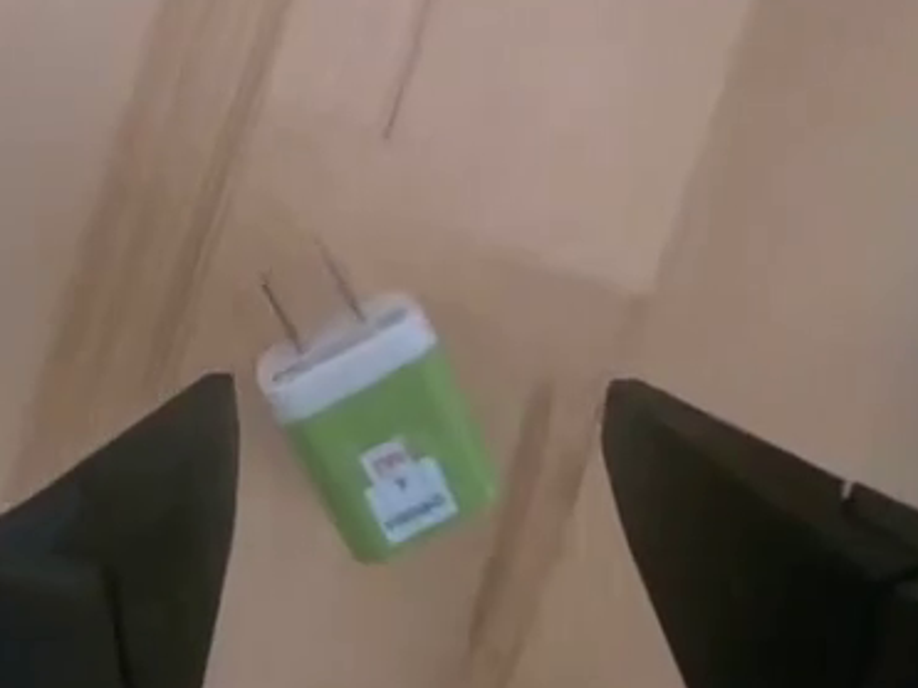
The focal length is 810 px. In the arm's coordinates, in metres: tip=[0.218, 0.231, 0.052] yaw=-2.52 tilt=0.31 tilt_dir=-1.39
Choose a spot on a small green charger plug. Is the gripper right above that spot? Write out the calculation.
Small green charger plug: at (360, 384)
Going straight down, the gripper lands at: (386, 383)
Gap right in the image ~ -0.005 m
Gap up in the image ~ 0.000 m
Image right, in the arm's axes = (cos(yaw), sin(yaw)) = (cos(-2.52), sin(-2.52)) = (-0.813, -0.582)
Image up, in the arm's axes = (-sin(yaw), cos(yaw)) = (0.582, -0.813)
Move = gap right * image right + gap up * image up = -0.005 * (-0.813, -0.582) + 0.000 * (0.582, -0.813) = (0.004, 0.003) m
Goal = tip + move = (0.218, 0.231) + (0.004, 0.003) = (0.222, 0.234) m
Distance to move = sqrt(0.004**2 + 0.003**2) = 0.005 m
Lined up (within 0.02 m)? 0.005 < 0.02, so yes
